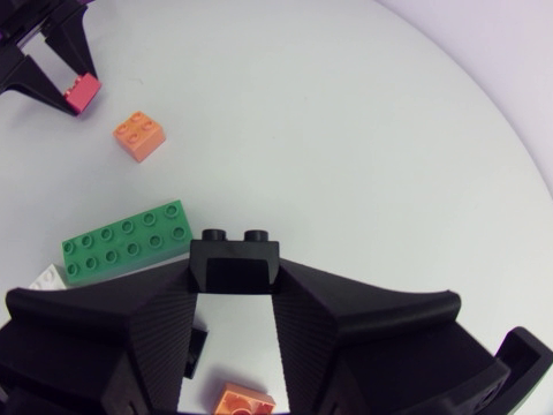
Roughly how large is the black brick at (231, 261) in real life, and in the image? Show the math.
Actual span ≈ 3.4 cm
Edge pixels: (189, 261), (279, 263)
Span in the image = √((279 − 189)² + (263 − 261)²) = 90 px
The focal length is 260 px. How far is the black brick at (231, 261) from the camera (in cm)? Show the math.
Depth = focal length × actual span / span in the image = 260 × 3.4 / 90 = 9.8 cm
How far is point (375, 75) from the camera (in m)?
0.27
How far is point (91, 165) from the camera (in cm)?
20.5
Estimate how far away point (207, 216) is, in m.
0.19
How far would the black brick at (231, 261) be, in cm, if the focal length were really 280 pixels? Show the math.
Depth = focal length × actual span / span in the image = 280 × 3.4 / 90 = 10.6 cm
